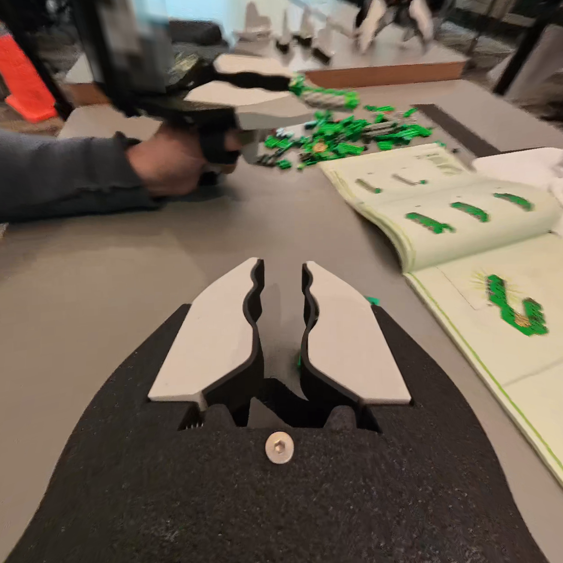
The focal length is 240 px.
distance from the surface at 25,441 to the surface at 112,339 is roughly 69 mm
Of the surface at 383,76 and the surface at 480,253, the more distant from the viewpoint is the surface at 383,76.
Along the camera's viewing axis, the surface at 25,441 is 145 mm out.
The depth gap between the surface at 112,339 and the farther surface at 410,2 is 302 mm.
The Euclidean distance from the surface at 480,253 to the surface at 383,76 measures 448 mm.
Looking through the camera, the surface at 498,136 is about 372 mm away.
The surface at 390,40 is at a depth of 570 mm.
